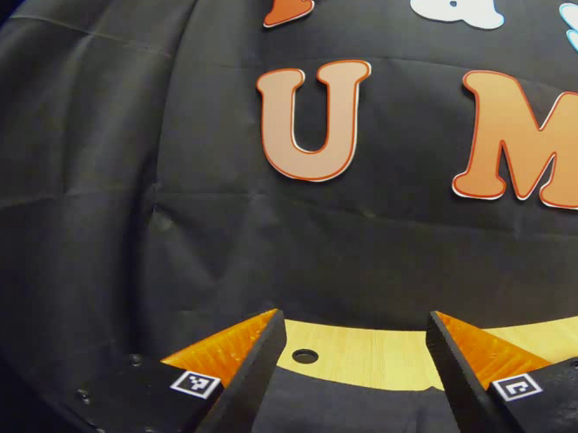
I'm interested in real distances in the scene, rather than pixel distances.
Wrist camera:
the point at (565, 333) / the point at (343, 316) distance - 66.8 cm.
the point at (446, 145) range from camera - 49.9 cm.
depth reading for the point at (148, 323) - 72.0 cm.
